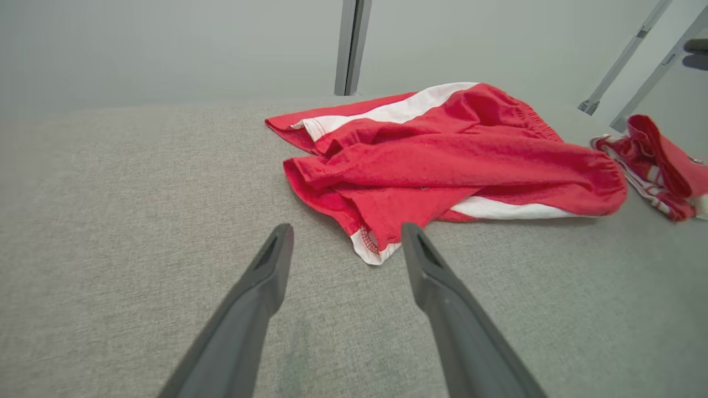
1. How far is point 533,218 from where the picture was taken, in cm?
Somewhere near 24.9 cm.
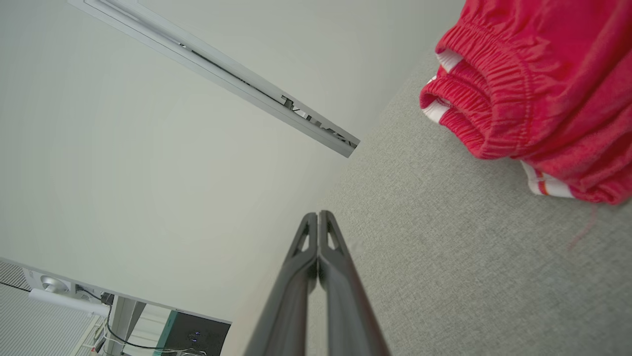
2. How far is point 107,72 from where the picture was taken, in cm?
Somewhere near 59.0 cm.
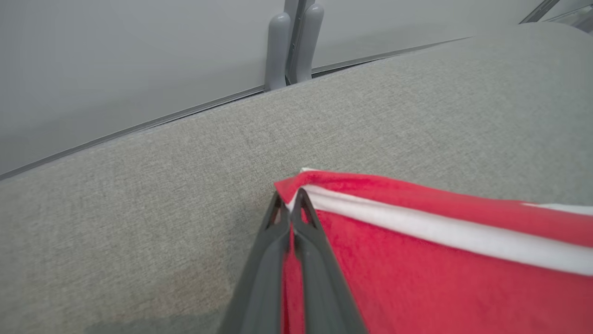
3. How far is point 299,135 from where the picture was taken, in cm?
Somewhere near 15.3 cm.
